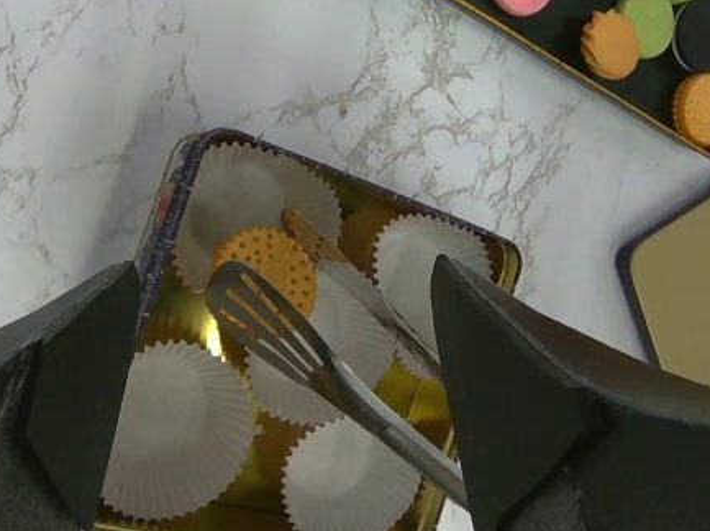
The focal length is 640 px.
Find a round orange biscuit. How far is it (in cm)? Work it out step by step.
Pixel: (269, 251)
Edges: (228, 240), (317, 285)
Span in the image = sqrt((317 - 228)^2 + (285 - 240)^2) = 100 px
Actual span ≈ 4.1 cm
Depth = focal length * actual span / span in the image = 640 * 4.1 / 100 = 26.2 cm
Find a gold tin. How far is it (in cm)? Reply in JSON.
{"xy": [243, 523], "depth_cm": 29.1}
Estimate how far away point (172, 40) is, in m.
0.30
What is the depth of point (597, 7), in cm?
38.8
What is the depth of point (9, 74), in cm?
27.6
